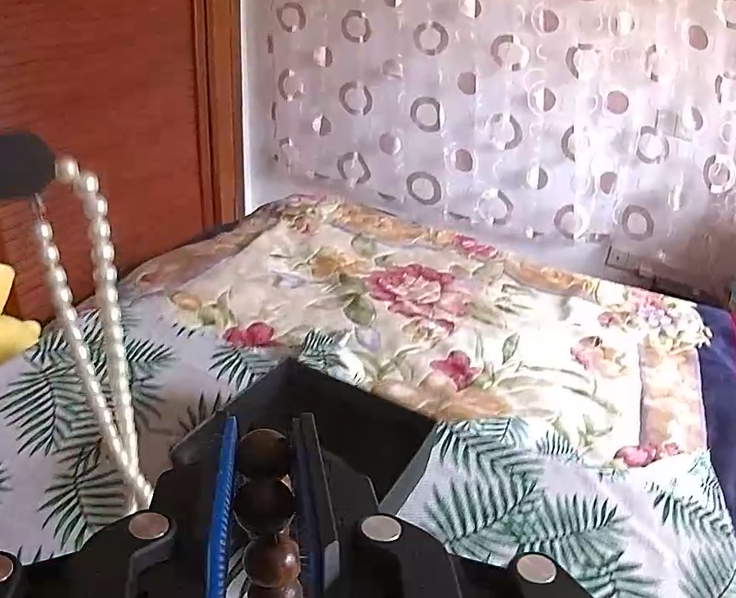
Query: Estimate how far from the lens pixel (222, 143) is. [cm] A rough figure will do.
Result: Looks like 139 cm.
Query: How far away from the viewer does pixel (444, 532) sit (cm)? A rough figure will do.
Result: 32 cm or so.
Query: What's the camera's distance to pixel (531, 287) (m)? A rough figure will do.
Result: Depth: 1.29 m.
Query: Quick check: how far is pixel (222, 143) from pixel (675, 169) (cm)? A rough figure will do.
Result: Roughly 169 cm.
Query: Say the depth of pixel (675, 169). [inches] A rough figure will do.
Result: 66 in from the camera.
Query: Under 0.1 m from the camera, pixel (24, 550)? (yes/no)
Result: no
